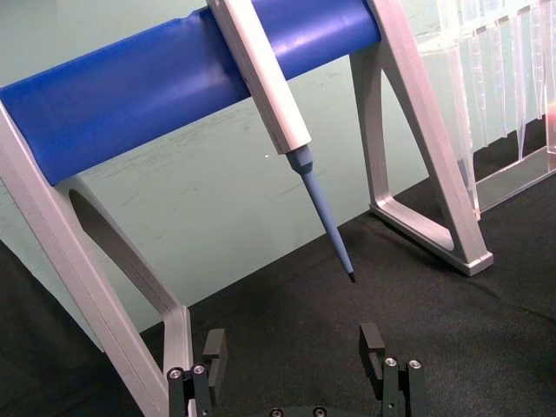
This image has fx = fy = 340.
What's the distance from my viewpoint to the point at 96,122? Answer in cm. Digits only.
23.0
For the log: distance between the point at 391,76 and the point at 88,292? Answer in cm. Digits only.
27.1
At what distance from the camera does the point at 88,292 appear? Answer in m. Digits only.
0.227
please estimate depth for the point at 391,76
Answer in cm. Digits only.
26.8
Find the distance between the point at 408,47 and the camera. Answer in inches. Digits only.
10.1
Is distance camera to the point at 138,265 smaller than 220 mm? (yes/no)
No.
